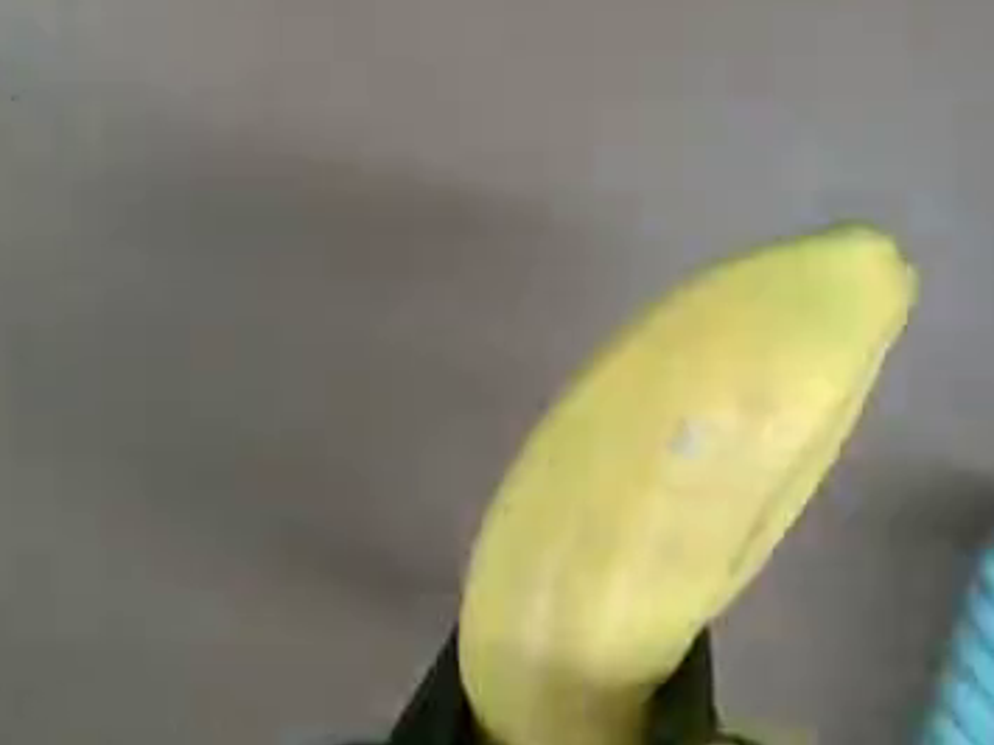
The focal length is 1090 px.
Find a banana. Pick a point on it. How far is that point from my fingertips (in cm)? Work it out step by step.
Where the fingertips would meet: pixel (582, 664), depth ≈ 15.6 cm
Banana: pixel (673, 463), depth ≈ 13.5 cm
Ahead = object depth - fingertip depth = 13.5 - 15.6 = -2.1 cm
Right of the fingertips ≈ 1.2 cm
Down from the fingertips ≈ -3.2 cm
Distance = √(ahead² + right² + down²) = √((-2.1)² + 1.2² + (-3.2)²) = 4.0 cm
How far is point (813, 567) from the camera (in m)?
0.441
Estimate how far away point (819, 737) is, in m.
0.445
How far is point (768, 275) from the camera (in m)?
0.149
